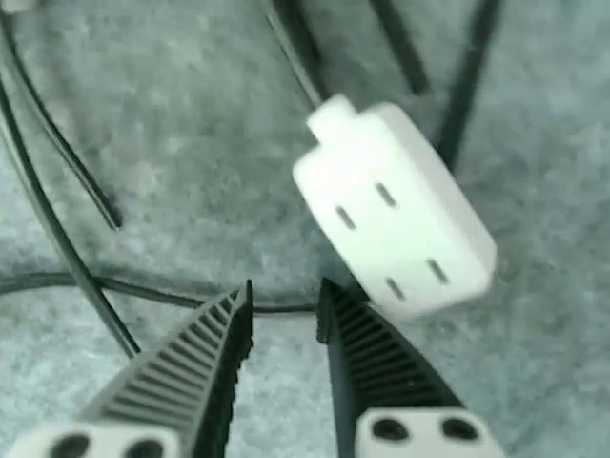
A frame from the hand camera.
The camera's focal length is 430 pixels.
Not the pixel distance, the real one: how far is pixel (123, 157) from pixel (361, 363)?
7.8 cm.
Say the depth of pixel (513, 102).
10.8 cm.
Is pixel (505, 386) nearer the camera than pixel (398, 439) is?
No.
